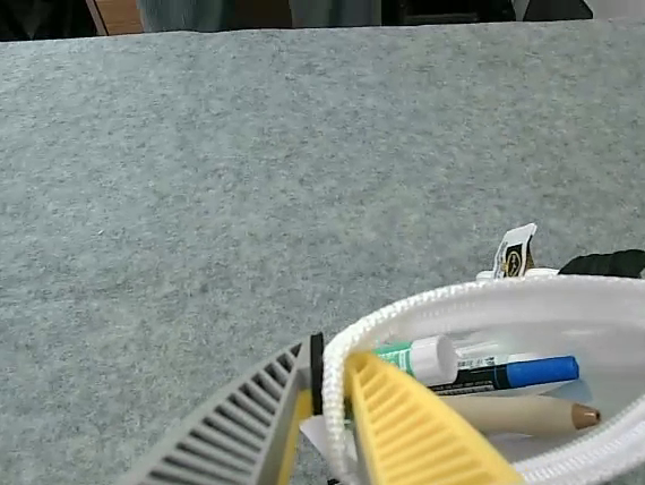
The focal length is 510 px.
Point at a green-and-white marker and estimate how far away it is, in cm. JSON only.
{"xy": [413, 357], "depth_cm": 14.4}
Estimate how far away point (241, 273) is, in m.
0.36
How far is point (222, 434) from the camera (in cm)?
9.6
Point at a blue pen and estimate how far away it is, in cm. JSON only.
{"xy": [519, 371], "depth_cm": 15.4}
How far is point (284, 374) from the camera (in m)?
0.12
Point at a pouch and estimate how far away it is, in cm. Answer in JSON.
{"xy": [508, 298], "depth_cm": 14.2}
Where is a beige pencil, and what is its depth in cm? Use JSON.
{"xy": [532, 417], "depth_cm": 14.9}
